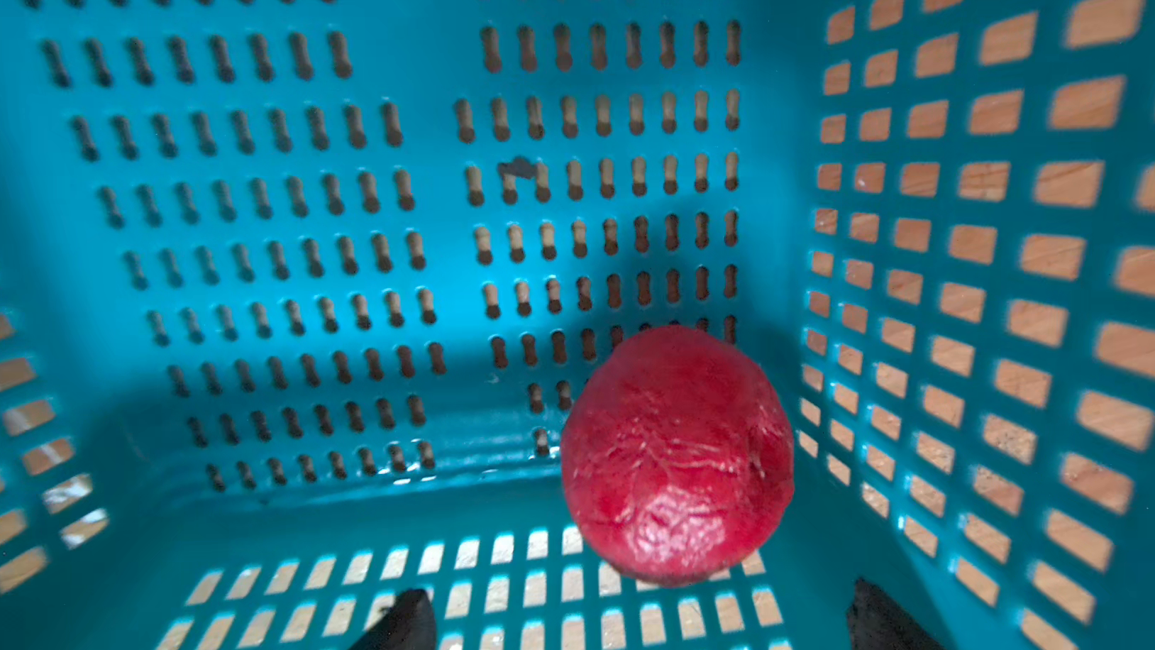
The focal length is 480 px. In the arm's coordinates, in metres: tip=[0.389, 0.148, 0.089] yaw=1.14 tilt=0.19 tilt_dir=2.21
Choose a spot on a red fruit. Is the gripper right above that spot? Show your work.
Red fruit: at (675, 453)
Where the gripper would land: (632, 553)
Error right in the picture ≈ 0.010 m
Error up in the picture ≈ 0.022 m
Picture right, in the arm's axes = (cos(yaw), sin(yaw)) = (cos(1.14), sin(1.14)) = (0.418, 0.909)
Picture up, in the arm's axes = (-sin(yaw), cos(yaw)) = (-0.909, 0.418)
Move = error right * picture right + error up * picture up = 0.010 * (0.418, 0.909) + 0.022 * (-0.909, 0.418) = (-0.016, 0.018) m
Target = tip + move = (0.389, 0.148) + (-0.016, 0.018) = (0.373, 0.166) m
Length of the move = sqrt((-0.016)^2 + 0.018^2) = 0.024 m
Lined up (within 0.02 m)? 0.024 >= 0.02, so no
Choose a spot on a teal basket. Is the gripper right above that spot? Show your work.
Teal basket: at (237, 184)
Where the gripper would land: (632, 553)
Error right in the picture ≈ -0.098 m
Error up in the picture ≈ 0.075 m
Picture right, in the arm's axes = (cos(yaw), sin(yaw)) = (cos(1.14), sin(1.14)) = (0.418, 0.909)
Picture up, in the arm's axes = (-sin(yaw), cos(yaw)) = (-0.909, 0.418)
Move = error right * picture right + error up * picture up = -0.098 * (0.418, 0.909) + 0.075 * (-0.909, 0.418) = (-0.109, -0.058) m
Target = tip + move = (0.389, 0.148) + (-0.109, -0.058) = (0.280, 0.090) m
Length of the move = sqrt((-0.109)^2 + (-0.058)^2) = 0.123 m
Lined up (within 0.02 m)? 0.123 >= 0.02, so no
